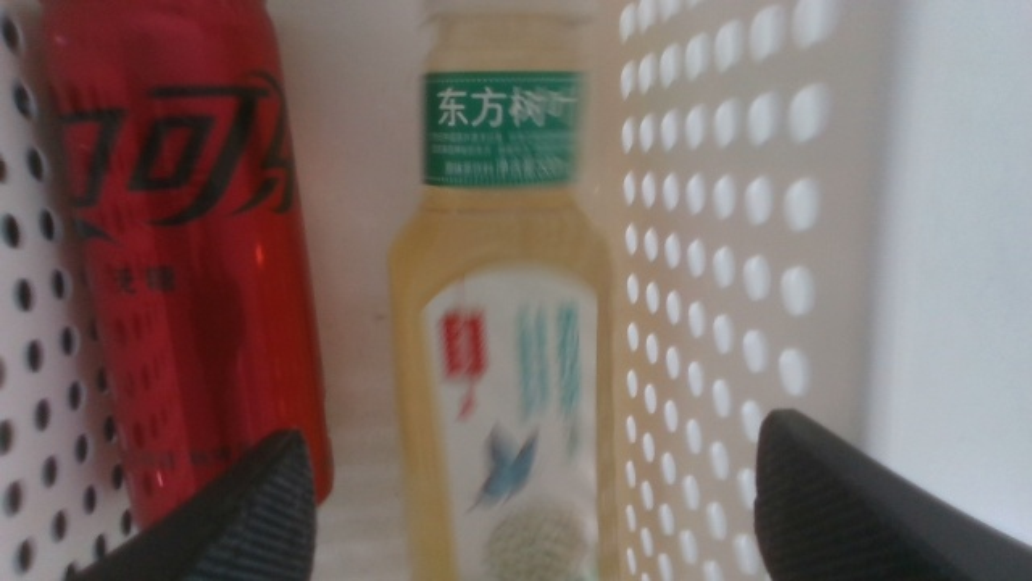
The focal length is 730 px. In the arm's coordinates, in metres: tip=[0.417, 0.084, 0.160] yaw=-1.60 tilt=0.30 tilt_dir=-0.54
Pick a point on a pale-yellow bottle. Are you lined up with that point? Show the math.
Pale-yellow bottle: at (503, 323)
Where the gripper would land: (498, 397)
Gap right in the picture ≈ 0.002 m
Gap up in the picture ≈ 0.018 m
Picture right, in the arm's axes = (cos(yaw), sin(yaw)) = (cos(-1.60), sin(-1.60)) = (-0.029, -1.000)
Picture up, in the arm's axes = (-sin(yaw), cos(yaw)) = (1.000, -0.029)
Move = gap right × picture right + gap up × picture up = 0.002 × (-0.029, -1.000) + 0.018 × (1.000, -0.029) = (0.018, -0.003) m
Target = tip + move = (0.417, 0.084) + (0.018, -0.003) = (0.435, 0.081) m
Distance to move = √(0.018² + (-0.003)²) = 0.018 m
Lined up (within 0.02 m)? 0.018 < 0.02, so yes
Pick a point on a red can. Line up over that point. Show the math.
Red can: at (178, 242)
Where the gripper would land: (498, 397)
Gap right in the picture ≈ -0.071 m
Gap up in the picture ≈ 0.040 m
Picture right, in the arm's axes = (cos(yaw), sin(yaw)) = (cos(-1.60), sin(-1.60)) = (-0.029, -1.000)
Picture up, in the arm's axes = (-sin(yaw), cos(yaw)) = (1.000, -0.029)
Move = gap right × picture right + gap up × picture up = -0.071 × (-0.029, -1.000) + 0.040 × (1.000, -0.029) = (0.042, 0.070) m
Target = tip + move = (0.417, 0.084) + (0.042, 0.070) = (0.459, 0.154) m
Distance to move = √(0.042² + 0.070²) = 0.082 m
Lined up before the move (within 0.02 m)? 0.082 ≥ 0.02, so no
